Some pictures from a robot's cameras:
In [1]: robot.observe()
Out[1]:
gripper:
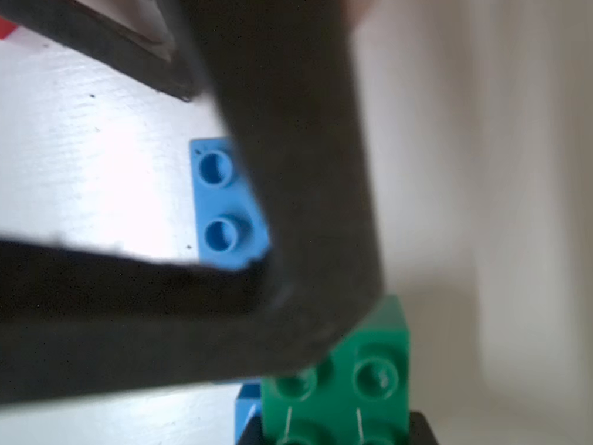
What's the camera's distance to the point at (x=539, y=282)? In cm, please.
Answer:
Estimated at 12.1cm.
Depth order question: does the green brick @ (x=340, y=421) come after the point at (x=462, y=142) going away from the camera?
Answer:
nope
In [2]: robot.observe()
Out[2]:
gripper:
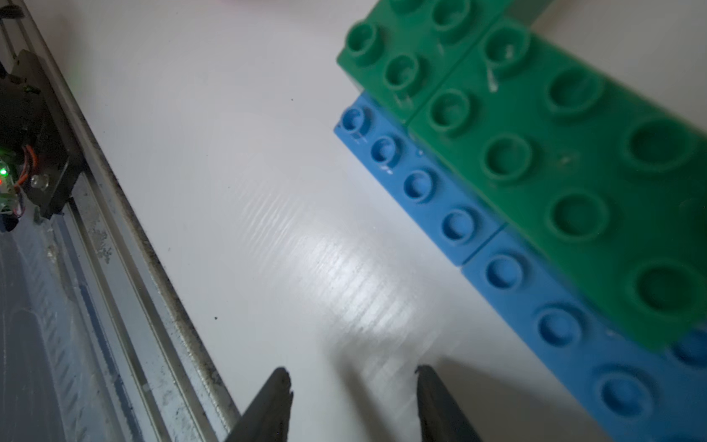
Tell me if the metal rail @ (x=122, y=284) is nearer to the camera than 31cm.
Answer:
yep
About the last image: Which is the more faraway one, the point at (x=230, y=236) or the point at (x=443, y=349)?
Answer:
My answer is the point at (x=230, y=236).
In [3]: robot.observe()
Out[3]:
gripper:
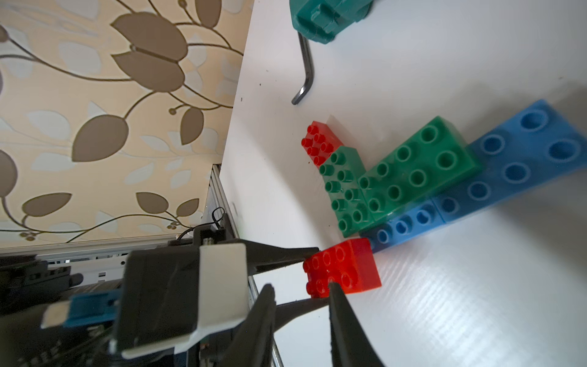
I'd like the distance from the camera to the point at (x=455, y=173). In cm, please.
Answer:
Its depth is about 10.6cm.
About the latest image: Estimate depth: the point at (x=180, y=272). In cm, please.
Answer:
Close to 10.0cm.
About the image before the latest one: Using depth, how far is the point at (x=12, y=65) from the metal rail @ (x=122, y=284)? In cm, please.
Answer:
About 33.8cm, straight-line.
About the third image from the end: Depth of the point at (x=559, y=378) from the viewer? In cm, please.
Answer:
Estimated at 12.4cm.
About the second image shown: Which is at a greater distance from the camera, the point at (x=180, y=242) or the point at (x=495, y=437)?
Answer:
The point at (x=180, y=242) is the more distant one.
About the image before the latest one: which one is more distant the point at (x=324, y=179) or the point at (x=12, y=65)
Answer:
The point at (x=12, y=65) is further.
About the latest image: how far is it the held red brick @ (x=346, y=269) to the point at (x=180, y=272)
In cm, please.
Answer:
About 10.5cm, straight-line.
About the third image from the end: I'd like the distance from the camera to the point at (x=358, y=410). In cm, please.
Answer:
The depth is 7.9cm.
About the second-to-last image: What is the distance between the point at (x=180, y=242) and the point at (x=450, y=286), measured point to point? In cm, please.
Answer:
Somewhere around 14.9cm.
